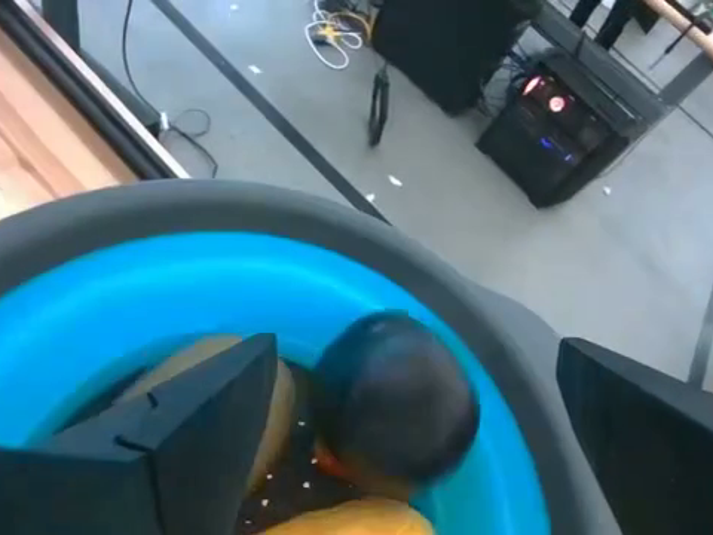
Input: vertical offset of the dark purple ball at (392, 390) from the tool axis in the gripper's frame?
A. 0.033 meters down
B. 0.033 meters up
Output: A
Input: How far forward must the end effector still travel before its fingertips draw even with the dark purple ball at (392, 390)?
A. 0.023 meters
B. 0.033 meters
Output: B
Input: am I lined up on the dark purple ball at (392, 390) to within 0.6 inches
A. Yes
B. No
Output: B
